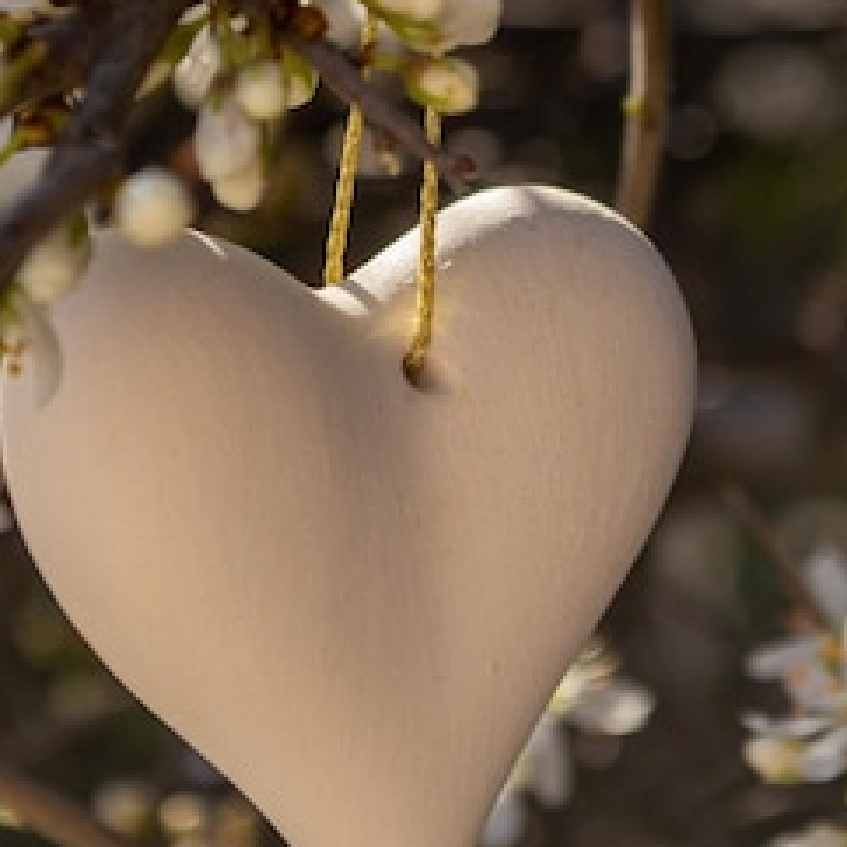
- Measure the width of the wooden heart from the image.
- 4.6 centimetres
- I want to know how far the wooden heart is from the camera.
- 28.7 centimetres
